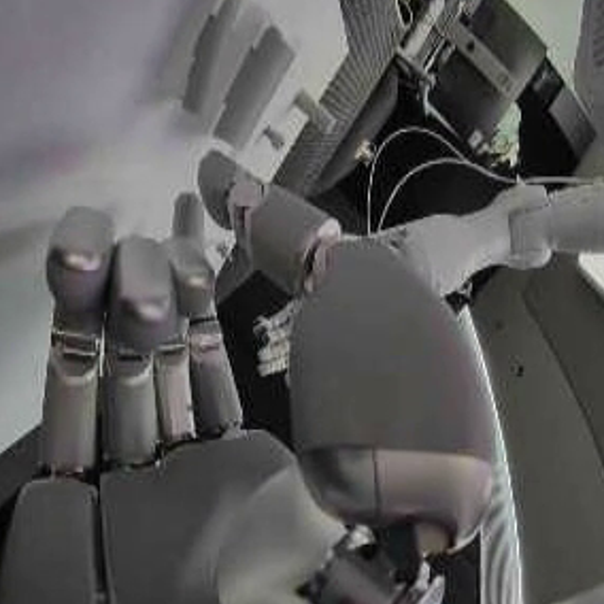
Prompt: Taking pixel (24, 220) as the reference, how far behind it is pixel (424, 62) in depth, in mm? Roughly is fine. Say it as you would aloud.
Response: Nine hundred fifty-nine millimetres

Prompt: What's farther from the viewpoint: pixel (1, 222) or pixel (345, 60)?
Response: Pixel (345, 60)

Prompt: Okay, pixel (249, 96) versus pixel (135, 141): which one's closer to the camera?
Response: Pixel (135, 141)

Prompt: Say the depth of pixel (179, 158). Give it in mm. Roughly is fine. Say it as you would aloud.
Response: One hundred sixty-eight millimetres

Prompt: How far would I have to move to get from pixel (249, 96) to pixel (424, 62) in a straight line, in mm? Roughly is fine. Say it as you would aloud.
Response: One thousand two hundred ninety-six millimetres

